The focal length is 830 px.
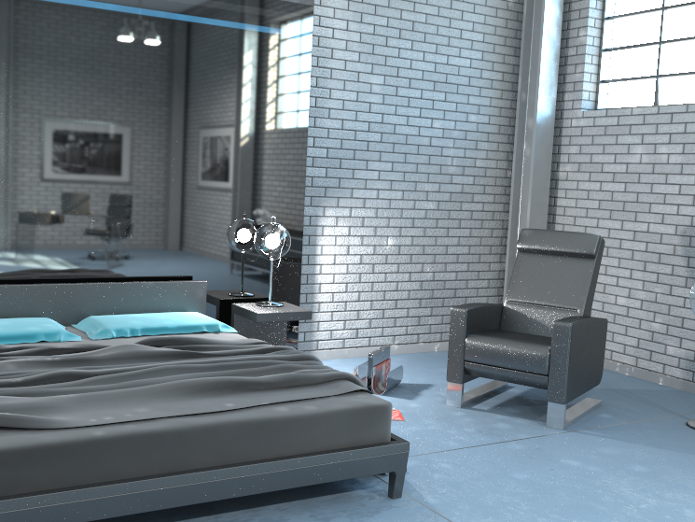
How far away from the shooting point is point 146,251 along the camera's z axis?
5289mm

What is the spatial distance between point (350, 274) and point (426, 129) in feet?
4.29

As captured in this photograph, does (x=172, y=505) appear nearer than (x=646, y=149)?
Yes

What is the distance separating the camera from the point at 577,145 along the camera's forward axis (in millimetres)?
6739

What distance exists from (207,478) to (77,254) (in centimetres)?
244

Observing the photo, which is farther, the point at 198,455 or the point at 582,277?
the point at 582,277

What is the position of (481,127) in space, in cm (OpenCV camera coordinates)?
(110, -110, 683)

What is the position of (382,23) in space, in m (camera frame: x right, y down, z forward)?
(0.26, -1.78, 6.22)

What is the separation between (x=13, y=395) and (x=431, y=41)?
14.5 feet

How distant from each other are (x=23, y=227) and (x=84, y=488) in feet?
8.15

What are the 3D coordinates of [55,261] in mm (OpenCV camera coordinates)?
(-1785, 6, 4991)

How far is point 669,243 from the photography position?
6030 millimetres

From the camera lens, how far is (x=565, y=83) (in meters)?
6.84

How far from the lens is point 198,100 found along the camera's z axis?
536cm

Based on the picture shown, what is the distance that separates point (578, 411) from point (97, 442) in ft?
10.5

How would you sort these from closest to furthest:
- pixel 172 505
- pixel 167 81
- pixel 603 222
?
pixel 172 505 < pixel 167 81 < pixel 603 222

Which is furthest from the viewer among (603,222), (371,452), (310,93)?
(603,222)

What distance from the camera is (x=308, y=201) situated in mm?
6047

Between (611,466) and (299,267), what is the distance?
2564 millimetres

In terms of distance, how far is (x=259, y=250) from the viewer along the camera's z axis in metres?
5.43

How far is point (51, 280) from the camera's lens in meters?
4.99

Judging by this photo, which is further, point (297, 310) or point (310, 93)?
point (310, 93)

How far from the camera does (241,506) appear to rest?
3417 mm
